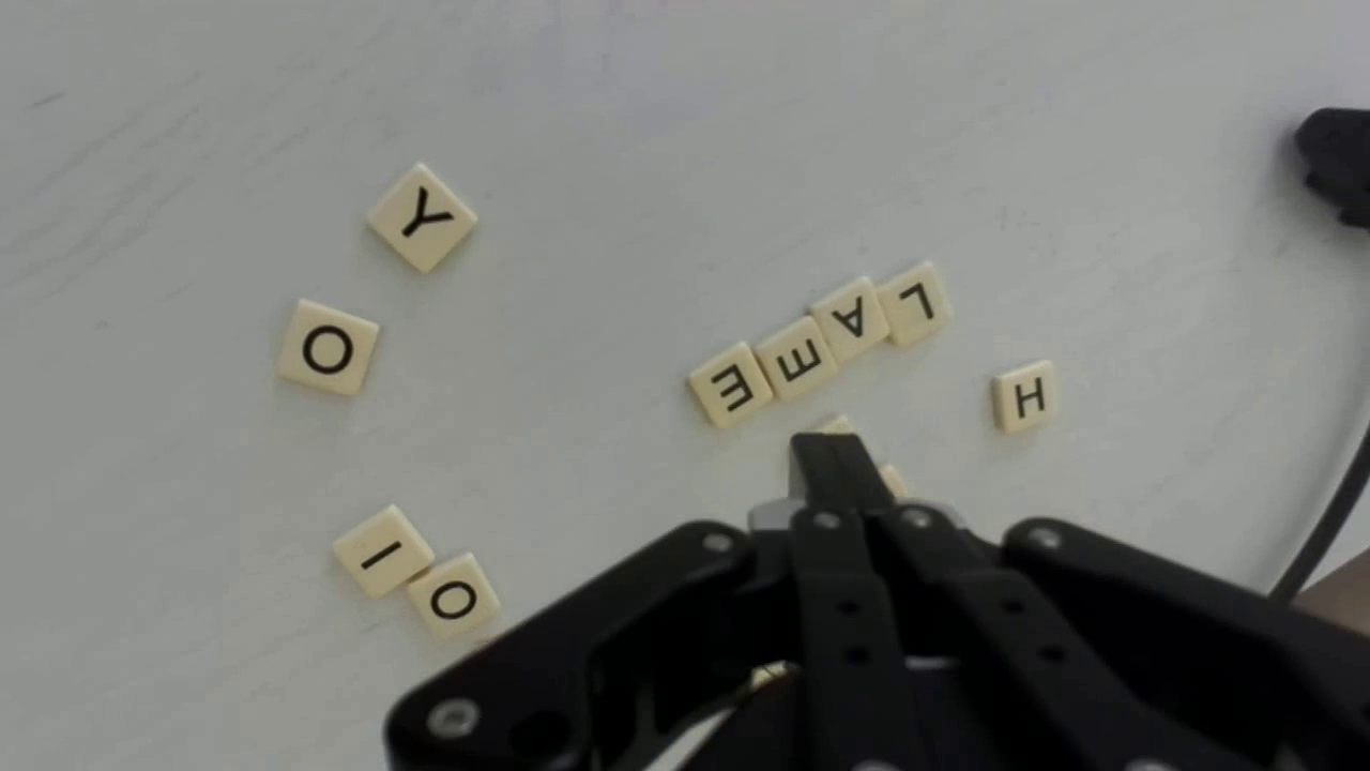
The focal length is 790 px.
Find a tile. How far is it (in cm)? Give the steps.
Pixel: (851, 321)
Edge pixels: (836, 290), (869, 348)
Apparent span = sqrt((869 - 836)^2 + (348 - 290)^2) = 67 px
Physical span: about 1.9 cm
Depth = focal length * physical span / apparent span = 790 * 1.9 / 67 = 22.4 cm
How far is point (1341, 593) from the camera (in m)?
0.322
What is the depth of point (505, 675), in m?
0.092
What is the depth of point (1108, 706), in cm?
7.8
